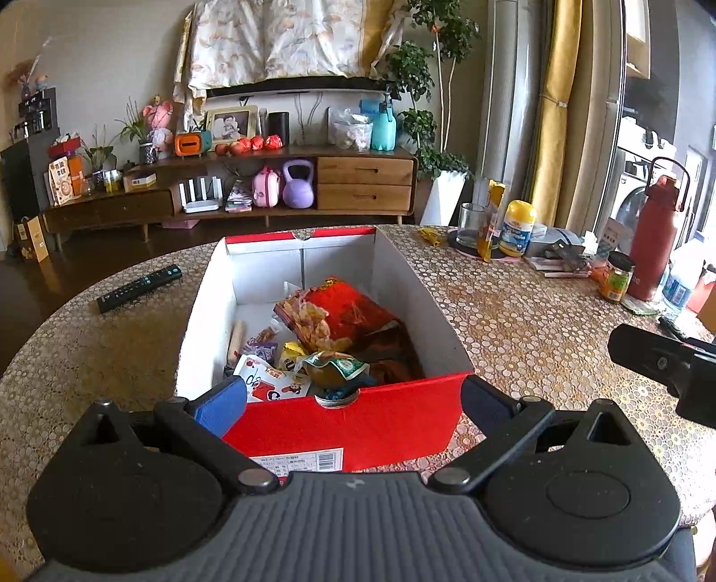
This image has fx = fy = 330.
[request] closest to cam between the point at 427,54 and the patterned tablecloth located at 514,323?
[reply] patterned tablecloth located at 514,323
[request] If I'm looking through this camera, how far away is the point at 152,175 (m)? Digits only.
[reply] 1.59
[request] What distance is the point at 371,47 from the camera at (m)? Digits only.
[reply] 1.42
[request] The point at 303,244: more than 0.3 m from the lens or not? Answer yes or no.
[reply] yes
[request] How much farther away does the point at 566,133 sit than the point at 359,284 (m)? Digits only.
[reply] 0.83
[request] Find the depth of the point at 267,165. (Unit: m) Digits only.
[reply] 1.67
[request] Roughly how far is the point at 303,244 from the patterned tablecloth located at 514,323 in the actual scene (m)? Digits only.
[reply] 0.32
